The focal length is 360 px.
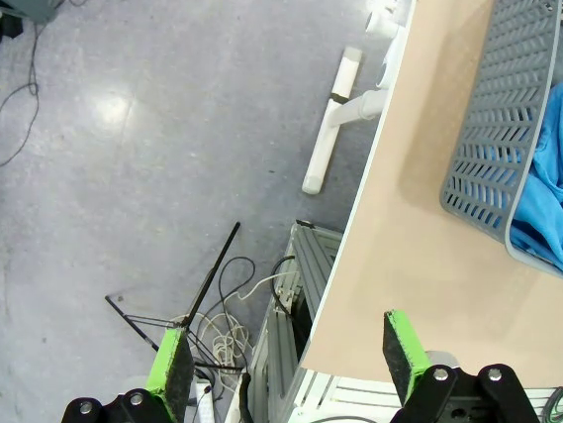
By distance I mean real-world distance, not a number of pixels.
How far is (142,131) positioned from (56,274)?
2.254ft

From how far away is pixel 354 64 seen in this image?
112.7cm

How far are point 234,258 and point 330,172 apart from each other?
448mm

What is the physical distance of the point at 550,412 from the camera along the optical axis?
2.012 feet

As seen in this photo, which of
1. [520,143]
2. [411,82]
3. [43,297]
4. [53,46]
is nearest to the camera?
[520,143]

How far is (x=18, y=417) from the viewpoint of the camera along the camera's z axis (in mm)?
1384

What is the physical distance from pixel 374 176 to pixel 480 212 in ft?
0.361

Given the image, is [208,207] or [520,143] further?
[208,207]

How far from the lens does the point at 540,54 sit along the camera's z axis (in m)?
0.208

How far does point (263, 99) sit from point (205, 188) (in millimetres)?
358

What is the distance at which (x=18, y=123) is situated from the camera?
3.638 feet

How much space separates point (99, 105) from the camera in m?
1.118

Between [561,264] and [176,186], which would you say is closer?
[561,264]

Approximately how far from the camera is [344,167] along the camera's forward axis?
3.976 ft

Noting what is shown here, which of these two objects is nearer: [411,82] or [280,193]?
[411,82]

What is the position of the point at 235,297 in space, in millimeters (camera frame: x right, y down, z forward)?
(-169, 315, 1282)

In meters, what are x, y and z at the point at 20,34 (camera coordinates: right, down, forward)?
(-1.058, -0.719, 1.036)

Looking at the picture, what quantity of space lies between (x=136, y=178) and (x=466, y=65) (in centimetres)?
111.0

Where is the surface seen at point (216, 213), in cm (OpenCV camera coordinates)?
(-22.5, 0.6, 121.6)

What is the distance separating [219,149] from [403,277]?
92.6 cm

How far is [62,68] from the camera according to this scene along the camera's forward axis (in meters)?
1.082

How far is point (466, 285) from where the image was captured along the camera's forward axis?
36.5cm

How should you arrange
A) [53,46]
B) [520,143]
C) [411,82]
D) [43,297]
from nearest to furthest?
[520,143], [411,82], [53,46], [43,297]
